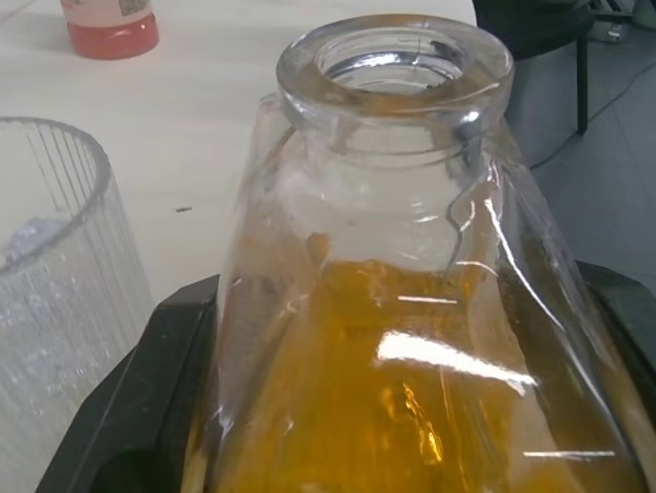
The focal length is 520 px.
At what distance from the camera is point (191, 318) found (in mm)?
71

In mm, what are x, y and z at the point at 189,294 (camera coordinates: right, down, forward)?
(-21, 7, 78)

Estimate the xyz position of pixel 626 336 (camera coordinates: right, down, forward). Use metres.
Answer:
(0.038, 0.011, 0.065)

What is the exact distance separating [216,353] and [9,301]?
0.069 m

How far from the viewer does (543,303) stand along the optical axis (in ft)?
0.222

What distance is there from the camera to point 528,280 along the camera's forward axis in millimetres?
70

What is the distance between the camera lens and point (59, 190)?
0.504 feet

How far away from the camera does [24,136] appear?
0.484 feet

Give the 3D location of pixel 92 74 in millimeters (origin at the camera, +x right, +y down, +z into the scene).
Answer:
(-163, -120, 358)

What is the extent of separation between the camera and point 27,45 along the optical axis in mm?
388

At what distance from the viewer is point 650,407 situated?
6.1 cm

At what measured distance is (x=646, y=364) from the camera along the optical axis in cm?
6.1

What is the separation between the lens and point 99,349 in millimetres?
139

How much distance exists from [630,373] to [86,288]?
0.373 feet

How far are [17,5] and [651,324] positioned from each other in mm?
534
